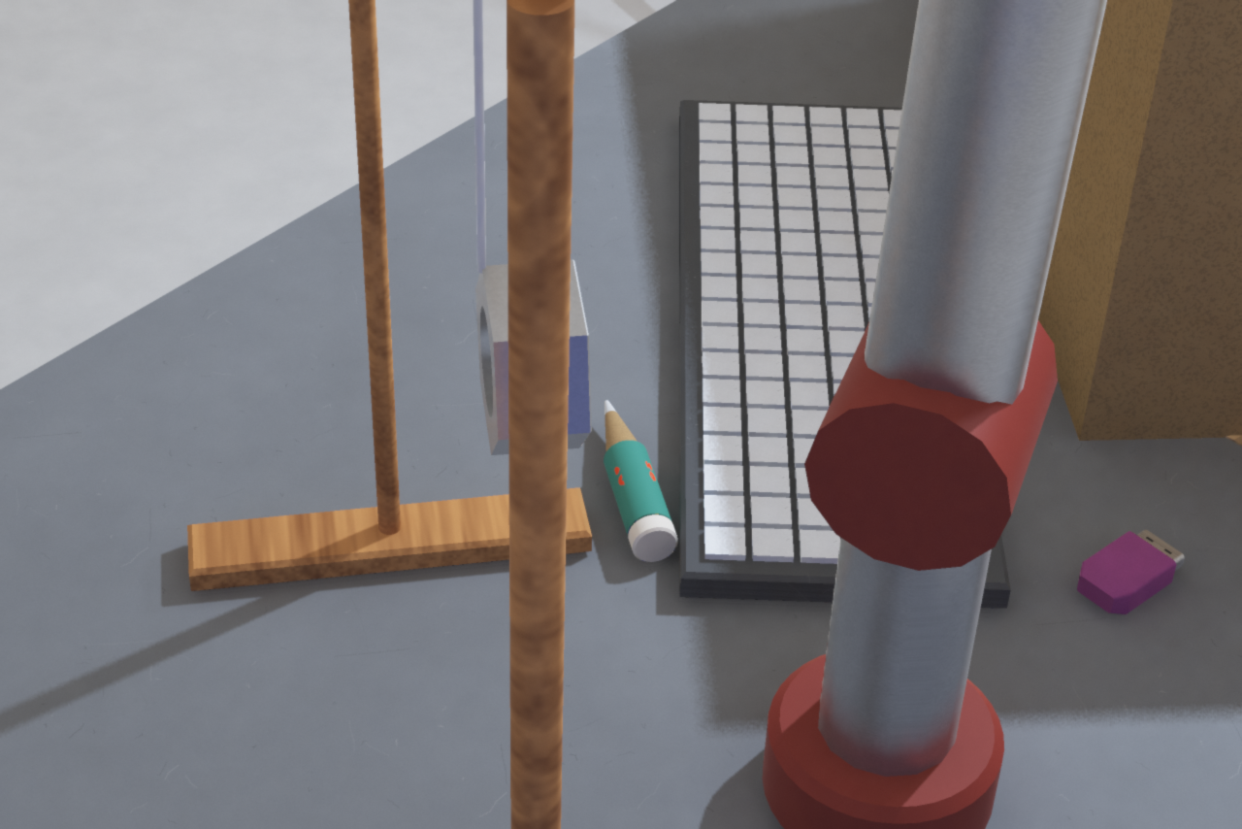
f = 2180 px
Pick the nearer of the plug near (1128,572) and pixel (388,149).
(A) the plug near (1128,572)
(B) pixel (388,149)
(A) the plug near (1128,572)
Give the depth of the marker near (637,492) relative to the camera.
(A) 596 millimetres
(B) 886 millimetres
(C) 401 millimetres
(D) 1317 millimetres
(B) 886 millimetres
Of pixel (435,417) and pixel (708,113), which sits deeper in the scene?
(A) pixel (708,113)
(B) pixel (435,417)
(A) pixel (708,113)
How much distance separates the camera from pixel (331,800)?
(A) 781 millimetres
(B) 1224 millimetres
(A) 781 millimetres
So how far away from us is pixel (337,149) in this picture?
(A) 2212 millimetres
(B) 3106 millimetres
(A) 2212 millimetres
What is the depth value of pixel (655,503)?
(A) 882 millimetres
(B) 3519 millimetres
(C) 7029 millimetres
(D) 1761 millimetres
(A) 882 millimetres
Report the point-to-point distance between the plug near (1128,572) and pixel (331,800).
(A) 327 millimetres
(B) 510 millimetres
(A) 327 millimetres
